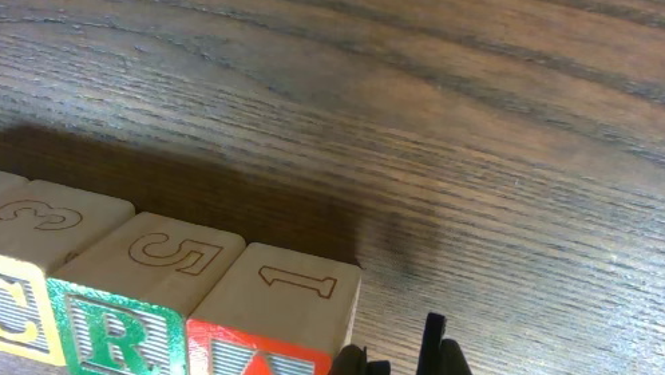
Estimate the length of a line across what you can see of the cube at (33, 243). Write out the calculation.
True size ~ 4.1 cm
Opposite edges: (5, 351), (49, 183)
Apparent size = sqrt((49 - 5)**2 + (351 - 183)**2) = 174 px
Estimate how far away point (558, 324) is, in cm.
10.6
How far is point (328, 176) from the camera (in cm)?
9.9
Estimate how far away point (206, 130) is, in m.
0.099
